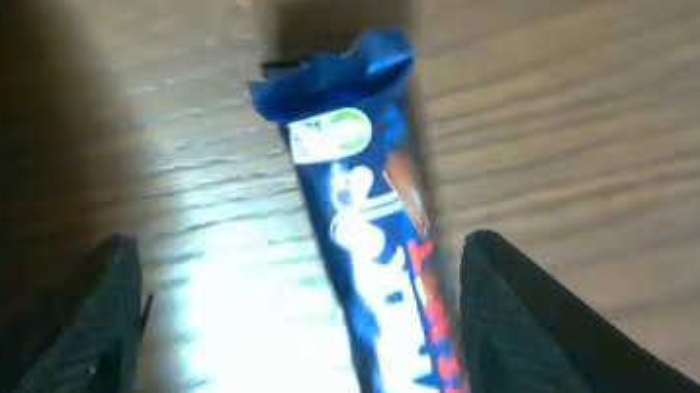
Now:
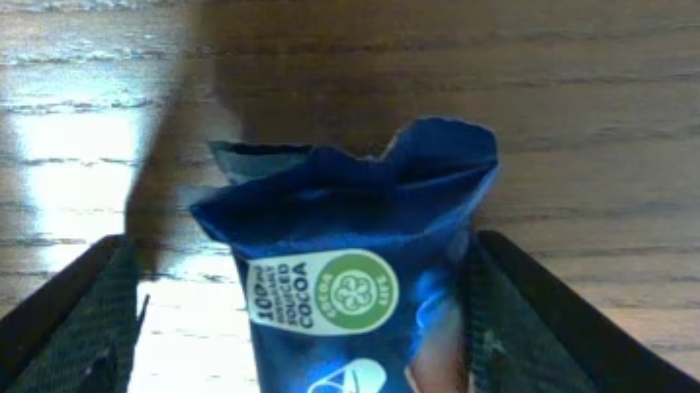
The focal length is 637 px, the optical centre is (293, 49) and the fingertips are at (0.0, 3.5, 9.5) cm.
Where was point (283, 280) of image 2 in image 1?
[310, 132]
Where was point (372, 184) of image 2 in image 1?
[348, 75]
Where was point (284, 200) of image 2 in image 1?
[304, 93]
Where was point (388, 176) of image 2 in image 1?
[356, 69]
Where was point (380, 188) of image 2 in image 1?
[353, 77]
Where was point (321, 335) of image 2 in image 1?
[334, 159]
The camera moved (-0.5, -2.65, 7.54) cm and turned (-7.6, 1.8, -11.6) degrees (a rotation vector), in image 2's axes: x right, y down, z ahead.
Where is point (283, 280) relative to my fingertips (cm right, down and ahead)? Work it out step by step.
Same point in image 1: (310, 132)
Lens distortion: small
Corrected for the turn = (310, 132) rotated by (7.6, -1.8, 11.6) degrees = (282, 47)
Disparity in y = 47 − 280 = -233 px
Pixels from centre = 47 − 49 = -2 px
Depth = (focal length × move down − pixels from centre × move ahead) ÷ disparity = (637 × (-2.65) − (-2) × 7.54) ÷ (-233) = (-1688.05 − (-15.08)) ÷ (-233) = -1672.97 ÷ (-233) = 7.2 cm
Right of the camera = (x − centre x) × depth ÷ focal length = (283 − 293) × 7.2 ÷ 637 = -0.1 cm
Down from the camera = (y − centre y) × depth ÷ focal length = (280 − 49) × 7.2 ÷ 637 = 2.6 cm
Offset = (right, down, depth) − fingertips = (-0.1, 2.6, 7.2) − (0.0, 3.5, 9.5) = (-0.1, -0.9, -2.3) cm
Between the fingers? maybe
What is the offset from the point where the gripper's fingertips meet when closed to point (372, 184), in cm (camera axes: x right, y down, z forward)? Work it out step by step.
Same point in image 1: (348, 75)
Lens distortion: small
Corrected for the turn = (348, 75) rotated by (7.6, -1.8, 11.6) degrees = (330, -1)
Disparity in y = -1 − 184 = -185 px
Pixels from centre = -1 − 49 = -50 px
Depth = (focal length × move down − pixels from centre × move ahead) ÷ disparity = (637 × (-2.65) − (-50) × 7.54) ÷ (-185) = (-1688.05 − (-377)) ÷ (-185) = -1311.05 ÷ (-185) = 7.1 cm
Right of the camera = (x − centre x) × depth ÷ focal length = (372 − 293) × 7.1 ÷ 637 = 0.9 cm
Down from the camera = (y − centre y) × depth ÷ focal length = (184 − 49) × 7.1 ÷ 637 = 1.5 cm
Offset = (right, down, depth) − fingertips = (0.9, 1.5, 7.1) − (0.0, 3.5, 9.5) = (0.9, -2.0, -2.4) cm
Between the fingers? no
